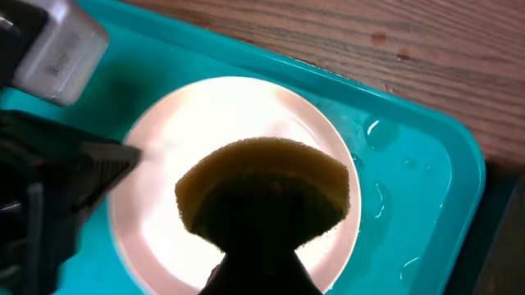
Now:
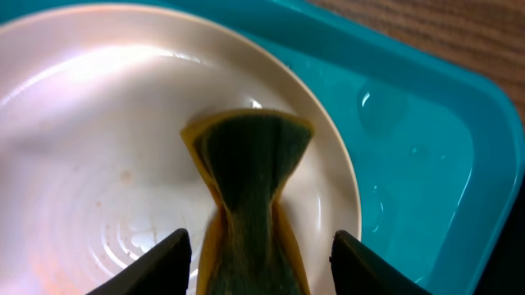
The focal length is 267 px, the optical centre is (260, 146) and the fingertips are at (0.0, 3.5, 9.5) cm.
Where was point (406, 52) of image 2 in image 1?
[393, 99]
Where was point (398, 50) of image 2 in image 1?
[388, 97]
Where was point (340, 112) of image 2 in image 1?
[352, 136]
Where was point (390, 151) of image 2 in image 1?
[388, 161]
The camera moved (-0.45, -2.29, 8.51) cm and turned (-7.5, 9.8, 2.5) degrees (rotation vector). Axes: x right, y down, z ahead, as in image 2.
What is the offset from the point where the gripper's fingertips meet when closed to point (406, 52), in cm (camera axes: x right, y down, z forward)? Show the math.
Match in image 1: (393, 99)
Lens distortion: small
With the camera's turn undone = (393, 99) rotated by (7.5, -9.8, -2.5) degrees = (340, 62)
Disparity in x = 340 - 406 = -66 px
Pixels from centre = 340 - 260 = 80 px
Depth = (focal length * move right - pixels from centre * move ahead) / disparity = (267 * (-0.45) - 80 * 8.51) / (-66) = (-120.15 - 680.8) / (-66) = -800.95 / (-66) = 12.1 cm
Right of the camera = (x - centre x) * depth / focal length = (406 - 260) * 12.1 / 267 = 6.6 cm
Down from the camera = (y - centre y) * depth / focal length = (52 - 146) * 12.1 / 267 = -4.3 cm
From the fingertips = (right, down, depth) - fingertips = (6.6, -4.3, 12.1) - (0.0, 3.5, 9.5) = (6.6, -7.8, 2.6) cm
Between the fingers? no
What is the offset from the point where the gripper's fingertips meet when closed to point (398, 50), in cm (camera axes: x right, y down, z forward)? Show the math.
Match in image 1: (388, 97)
Lens distortion: small
With the camera's turn undone = (388, 97) rotated by (7.5, -9.8, -2.5) degrees = (336, 60)
Disparity in x = 336 - 398 = -62 px
Pixels from centre = 336 - 260 = 76 px
Depth = (focal length * move right - pixels from centre * move ahead) / disparity = (267 * (-0.45) - 76 * 8.51) / (-62) = (-120.15 - 646.76) / (-62) = -766.91 / (-62) = 12.4 cm
Right of the camera = (x - centre x) * depth / focal length = (398 - 260) * 12.4 / 267 = 6.4 cm
Down from the camera = (y - centre y) * depth / focal length = (50 - 146) * 12.4 / 267 = -4.5 cm
From the fingertips = (right, down, depth) - fingertips = (6.4, -4.5, 12.4) - (0.0, 3.5, 9.5) = (6.4, -8.0, 2.9) cm
Between the fingers? no
